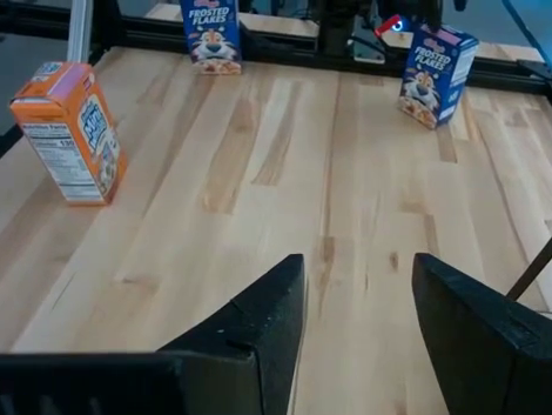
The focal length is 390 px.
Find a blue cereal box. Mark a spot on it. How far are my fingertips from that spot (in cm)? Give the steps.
Where the fingertips would meet: pixel (367, 277), depth ≈ 10.9 cm
Blue cereal box: pixel (442, 52), depth ≈ 47.8 cm
Forward = object depth − fingertip depth = 47.8 − 10.9 = 36.9 cm
Right of the fingertips ≈ 13.0 cm
Down from the fingertips ≈ -21.7 cm
Total distance = √(forward² + right² + down²) = √(36.9² + 13.0² + (-21.7)²) = 44.7 cm
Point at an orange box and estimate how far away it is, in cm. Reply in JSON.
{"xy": [58, 105], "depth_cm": 31.1}
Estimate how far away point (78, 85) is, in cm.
33.6
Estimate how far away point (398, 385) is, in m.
0.30
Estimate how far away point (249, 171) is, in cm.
45.3
